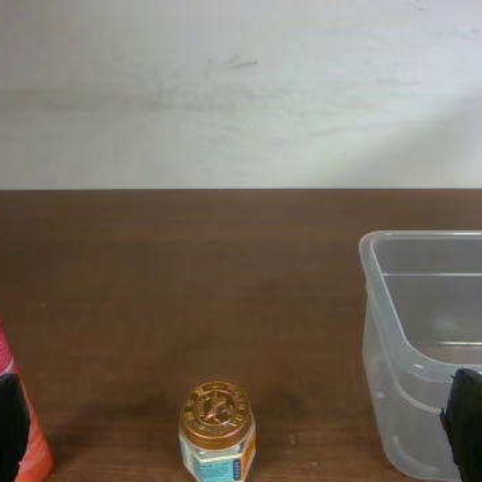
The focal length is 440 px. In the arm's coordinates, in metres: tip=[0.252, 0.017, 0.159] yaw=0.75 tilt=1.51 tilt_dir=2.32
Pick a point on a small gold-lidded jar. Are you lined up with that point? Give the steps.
Small gold-lidded jar: pixel (217, 419)
Where the gripper would land if it went straight down: below the image
Gap right in the image: about -0.015 m
Gap up in the image: about 0.092 m
Image right, in the arm's axes = (cos(yaw), sin(yaw)) = (cos(0.75), sin(0.75)) = (0.732, 0.682)
Image up, in the arm's axes = (-sin(yaw), cos(yaw)) = (-0.682, 0.732)
Move = gap right * image right + gap up * image up = -0.015 * (0.732, 0.682) + 0.092 * (-0.682, 0.732) = (-0.074, 0.057) m
Target = tip + move = (0.252, 0.017) + (-0.074, 0.057) = (0.178, 0.074) m
Distance to move = sqrt((-0.074)^2 + 0.057^2) = 0.093 m
Lined up (within 0.02 m)? 0.093 >= 0.02, so no
